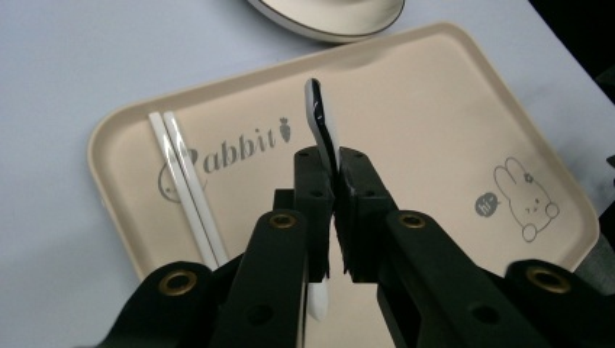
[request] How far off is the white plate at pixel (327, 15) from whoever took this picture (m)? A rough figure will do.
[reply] 0.29
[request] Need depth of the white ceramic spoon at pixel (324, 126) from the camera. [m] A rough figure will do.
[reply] 0.10
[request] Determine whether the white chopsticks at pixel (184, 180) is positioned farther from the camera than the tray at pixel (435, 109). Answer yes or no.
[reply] No.
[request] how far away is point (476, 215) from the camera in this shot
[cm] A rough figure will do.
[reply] 28
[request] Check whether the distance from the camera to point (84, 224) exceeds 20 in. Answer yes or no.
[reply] No.
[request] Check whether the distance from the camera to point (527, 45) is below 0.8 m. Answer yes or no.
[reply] Yes.
